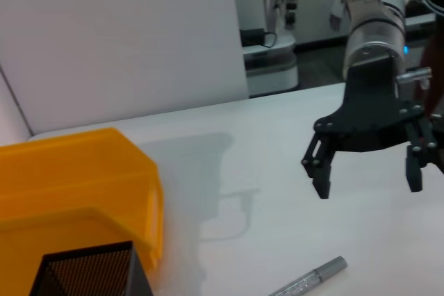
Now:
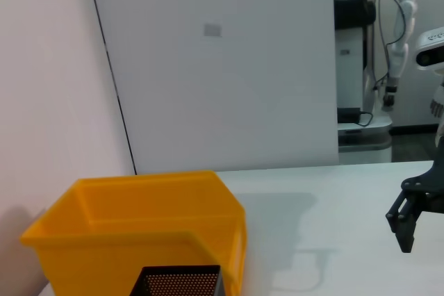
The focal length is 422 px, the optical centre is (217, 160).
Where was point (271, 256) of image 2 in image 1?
[190, 207]
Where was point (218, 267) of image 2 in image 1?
[130, 242]
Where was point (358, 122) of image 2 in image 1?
[263, 44]
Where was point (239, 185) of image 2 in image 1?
[149, 132]
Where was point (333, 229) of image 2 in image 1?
[250, 168]
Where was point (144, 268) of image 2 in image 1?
[44, 256]
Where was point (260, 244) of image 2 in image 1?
[178, 195]
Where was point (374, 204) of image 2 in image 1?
[287, 136]
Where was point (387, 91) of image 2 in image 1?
[288, 8]
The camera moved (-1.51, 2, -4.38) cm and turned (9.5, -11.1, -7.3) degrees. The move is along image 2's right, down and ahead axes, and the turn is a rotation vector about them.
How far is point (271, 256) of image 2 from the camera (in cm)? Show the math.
In image 1: (190, 207)
Lens distortion: small
Corrected for the turn = (190, 207) rotated by (-9.5, 11.1, 7.3) degrees = (262, 282)
Parallax in y = 282 − 256 = 26 px
Pixels from centre = 282 − 160 = 122 px
Depth = (focal length × move down − pixels from centre × move ahead) ÷ parallax = (422 × 2 − 122 × (-4.38)) ÷ 26 = (844 − (-534.36)) ÷ 26 = 1378.36 ÷ 26 = 53.0 cm
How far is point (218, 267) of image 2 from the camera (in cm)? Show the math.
In image 1: (130, 242)
Lens distortion: small
Corrected for the turn = (130, 242) rotated by (-9.5, 11.1, 7.3) degrees = (197, 308)
Parallax in y = 308 − 267 = 41 px
Pixels from centre = 308 − 160 = 148 px
Depth = (focal length × move down − pixels from centre × move ahead) ÷ parallax = (422 × 2 − 148 × (-4.38)) ÷ 41 = (844 − (-648.24)) ÷ 41 = 1492.24 ÷ 41 = 36.4 cm
